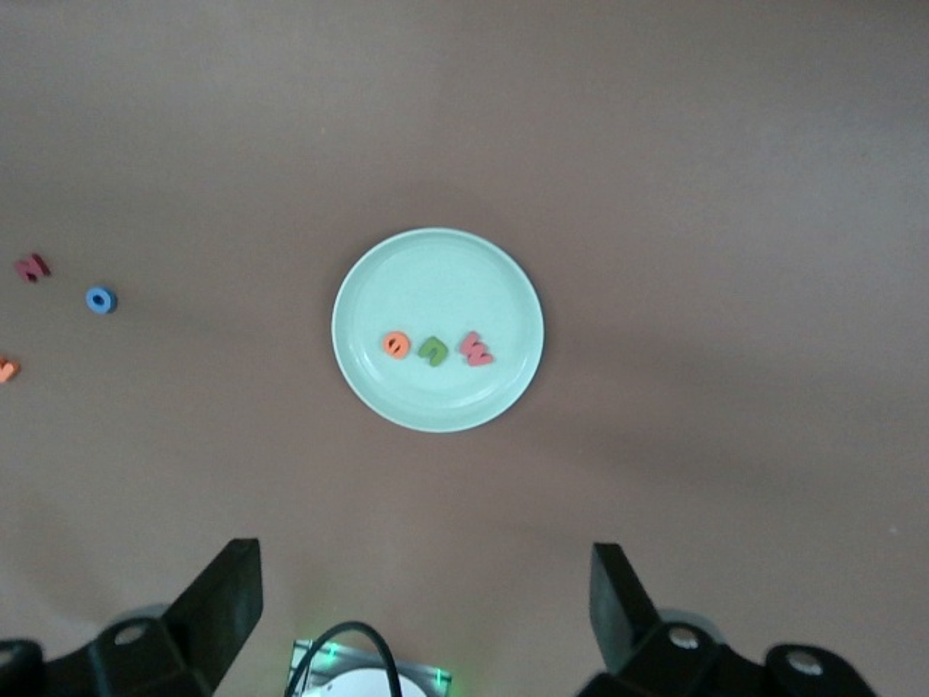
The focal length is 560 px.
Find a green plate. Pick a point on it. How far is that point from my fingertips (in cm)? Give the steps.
Where the fingertips would meet: pixel (431, 555), depth ≈ 16.4 cm
Green plate: pixel (437, 278), depth ≈ 53.1 cm
Forward = object depth - fingertip depth = 53.1 - 16.4 = 36.7 cm
Right of the fingertips ≈ -1.8 cm
Down from the fingertips ≈ -12.8 cm
Total distance = √(forward² + right² + down²) = √(36.7² + (-1.8)² + (-12.8)²) = 38.9 cm
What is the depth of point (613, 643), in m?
0.125
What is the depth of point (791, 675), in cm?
9.3
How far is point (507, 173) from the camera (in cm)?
50.6
